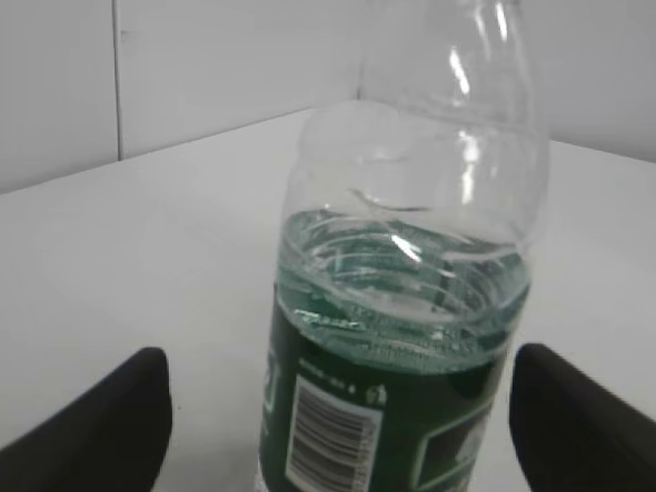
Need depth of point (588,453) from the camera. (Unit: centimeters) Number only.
9.0
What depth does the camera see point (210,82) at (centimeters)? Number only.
48.6
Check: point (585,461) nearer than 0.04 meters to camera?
No.
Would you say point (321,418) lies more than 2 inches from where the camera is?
Yes.
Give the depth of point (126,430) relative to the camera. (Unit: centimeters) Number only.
9.8
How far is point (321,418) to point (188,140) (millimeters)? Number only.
407
